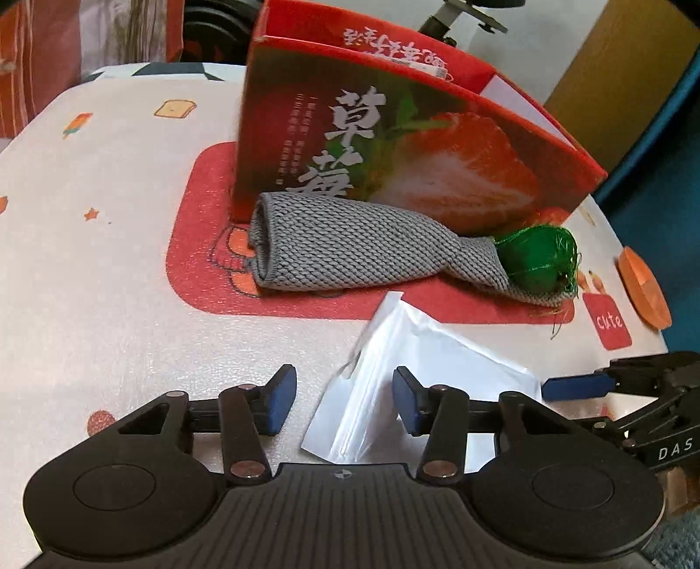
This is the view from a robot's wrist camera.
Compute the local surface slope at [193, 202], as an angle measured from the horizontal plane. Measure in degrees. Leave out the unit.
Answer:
0
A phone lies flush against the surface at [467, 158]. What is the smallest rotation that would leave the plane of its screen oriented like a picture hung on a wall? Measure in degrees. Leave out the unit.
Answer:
1
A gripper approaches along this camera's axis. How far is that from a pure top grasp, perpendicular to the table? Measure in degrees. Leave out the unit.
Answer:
39
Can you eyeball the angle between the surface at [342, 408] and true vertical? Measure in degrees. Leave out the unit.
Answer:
84
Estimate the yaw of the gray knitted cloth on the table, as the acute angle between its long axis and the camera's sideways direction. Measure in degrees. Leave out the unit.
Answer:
8
